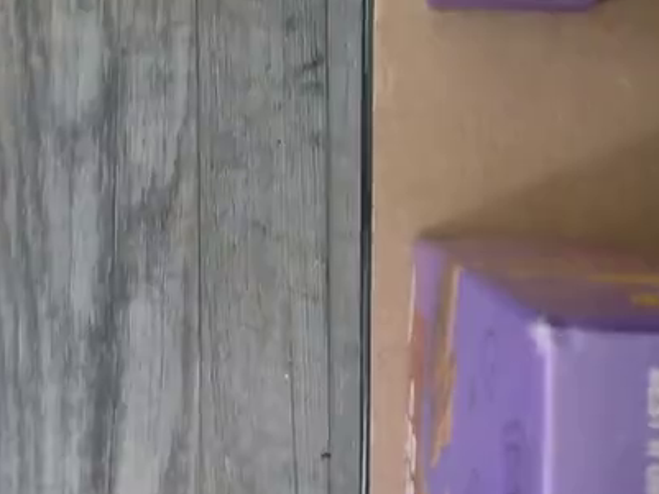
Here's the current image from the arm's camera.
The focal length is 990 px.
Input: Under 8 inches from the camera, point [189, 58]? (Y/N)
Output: N
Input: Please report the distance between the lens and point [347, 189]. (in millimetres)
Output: 363
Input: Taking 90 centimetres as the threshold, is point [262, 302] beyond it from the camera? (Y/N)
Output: N
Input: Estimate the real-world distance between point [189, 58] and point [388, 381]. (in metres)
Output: 0.144
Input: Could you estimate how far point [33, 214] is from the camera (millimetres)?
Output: 366
